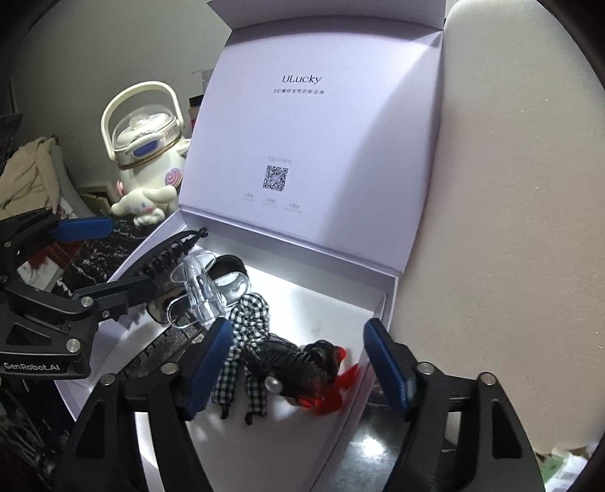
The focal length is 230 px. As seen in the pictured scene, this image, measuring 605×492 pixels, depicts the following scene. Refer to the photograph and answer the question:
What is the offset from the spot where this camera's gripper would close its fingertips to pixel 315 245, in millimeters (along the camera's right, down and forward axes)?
(12, -46, 46)

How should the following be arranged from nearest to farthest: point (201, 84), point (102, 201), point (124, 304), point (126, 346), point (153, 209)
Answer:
point (124, 304)
point (126, 346)
point (153, 209)
point (201, 84)
point (102, 201)

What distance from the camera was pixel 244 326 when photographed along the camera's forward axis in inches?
6.54

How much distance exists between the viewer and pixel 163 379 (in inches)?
2.45

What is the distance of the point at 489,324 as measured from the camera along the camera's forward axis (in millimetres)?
82

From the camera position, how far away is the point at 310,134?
6.20 inches

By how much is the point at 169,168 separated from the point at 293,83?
146 millimetres

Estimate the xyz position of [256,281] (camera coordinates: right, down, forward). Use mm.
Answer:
(-41, 22, 222)

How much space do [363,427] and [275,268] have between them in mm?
158

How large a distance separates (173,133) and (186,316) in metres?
0.182

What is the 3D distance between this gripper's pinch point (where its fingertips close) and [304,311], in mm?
72

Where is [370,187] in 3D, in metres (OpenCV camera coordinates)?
(0.050, -0.049, 0.150)

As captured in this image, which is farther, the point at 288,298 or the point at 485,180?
the point at 288,298

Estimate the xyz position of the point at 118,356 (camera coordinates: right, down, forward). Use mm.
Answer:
(-179, 98, 165)

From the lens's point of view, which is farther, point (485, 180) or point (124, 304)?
point (124, 304)

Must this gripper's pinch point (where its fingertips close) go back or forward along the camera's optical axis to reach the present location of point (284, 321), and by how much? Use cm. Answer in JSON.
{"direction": "forward", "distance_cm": 6.6}

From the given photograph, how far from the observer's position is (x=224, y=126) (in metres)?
0.183

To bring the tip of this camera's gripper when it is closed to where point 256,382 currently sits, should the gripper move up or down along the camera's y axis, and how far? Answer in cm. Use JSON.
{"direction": "down", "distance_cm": 4.9}

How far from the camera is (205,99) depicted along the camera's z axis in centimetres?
18.7

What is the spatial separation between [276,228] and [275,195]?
26 mm

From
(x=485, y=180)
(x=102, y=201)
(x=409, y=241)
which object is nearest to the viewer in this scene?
(x=485, y=180)

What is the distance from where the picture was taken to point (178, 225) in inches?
8.88

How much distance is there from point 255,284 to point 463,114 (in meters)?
0.213

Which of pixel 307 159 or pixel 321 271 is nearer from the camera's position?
pixel 307 159

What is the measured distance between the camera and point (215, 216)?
0.205m

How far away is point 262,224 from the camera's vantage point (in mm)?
186

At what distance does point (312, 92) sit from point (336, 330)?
19.6 centimetres
